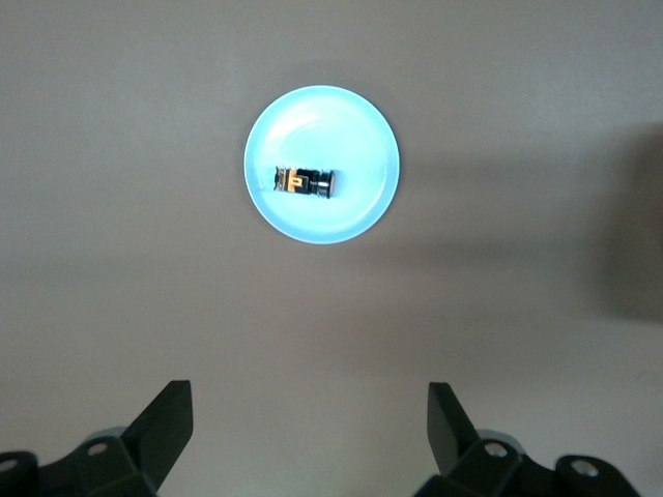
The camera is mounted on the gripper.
To point directly at the blue plate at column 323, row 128, which way does the arm need to shift in the wrist camera view, upward or downward? Up.
What's the approach-axis offset to the blue plate from the fingertips? Answer in millimeters. About 335 millimetres.
